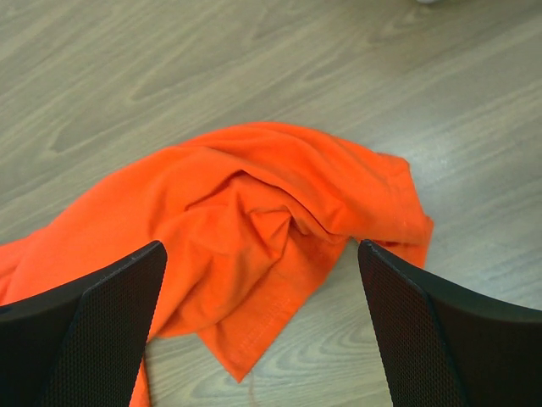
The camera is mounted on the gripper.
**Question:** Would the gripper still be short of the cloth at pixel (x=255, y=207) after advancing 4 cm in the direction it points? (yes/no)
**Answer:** yes

